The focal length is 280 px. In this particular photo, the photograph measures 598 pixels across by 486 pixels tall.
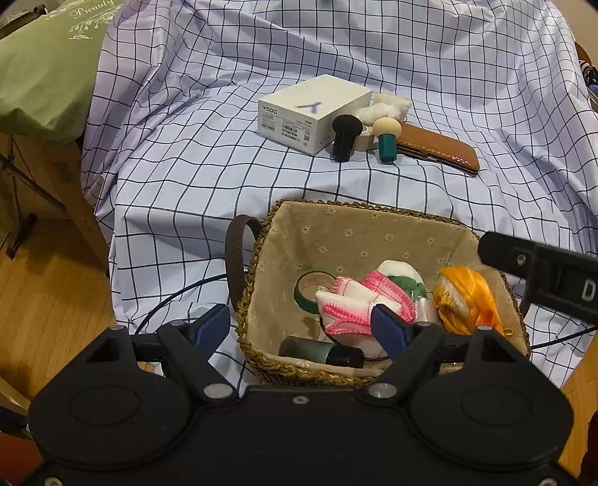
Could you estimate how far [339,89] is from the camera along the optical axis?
0.377 m

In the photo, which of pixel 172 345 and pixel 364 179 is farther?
pixel 364 179

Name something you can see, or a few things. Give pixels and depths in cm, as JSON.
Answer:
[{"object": "pink-and-white knitted cloth", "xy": [355, 305], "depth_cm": 21.5}, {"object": "checked cloth", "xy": [224, 157], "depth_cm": 33.5}, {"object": "white box", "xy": [314, 110], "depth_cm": 31.3}, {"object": "black mushroom-shaped sponge", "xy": [346, 137], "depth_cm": 32.0}, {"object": "brown leather case", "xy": [437, 148], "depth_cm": 34.5}, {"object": "beige-and-teal sponge", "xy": [387, 138], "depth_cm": 32.4}]

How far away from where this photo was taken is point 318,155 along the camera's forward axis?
34.6cm

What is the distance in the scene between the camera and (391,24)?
415 millimetres

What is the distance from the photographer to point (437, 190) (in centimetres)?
29.5

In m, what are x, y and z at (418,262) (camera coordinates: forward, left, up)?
(0.304, -0.137, -0.022)

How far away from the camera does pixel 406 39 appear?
0.431 metres

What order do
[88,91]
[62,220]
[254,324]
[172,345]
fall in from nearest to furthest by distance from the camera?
[172,345]
[254,324]
[88,91]
[62,220]

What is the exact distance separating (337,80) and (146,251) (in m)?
0.387

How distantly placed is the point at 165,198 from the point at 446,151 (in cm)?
37.1

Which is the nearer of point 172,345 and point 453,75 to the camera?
point 172,345

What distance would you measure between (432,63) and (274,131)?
0.415 metres

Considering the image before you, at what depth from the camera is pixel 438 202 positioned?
29.1cm

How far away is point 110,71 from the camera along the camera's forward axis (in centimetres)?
27.0

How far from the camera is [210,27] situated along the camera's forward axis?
0.427 meters

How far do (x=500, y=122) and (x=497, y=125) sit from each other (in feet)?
0.037

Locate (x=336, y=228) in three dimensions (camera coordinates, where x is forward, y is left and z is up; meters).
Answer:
(0.293, -0.037, 0.016)
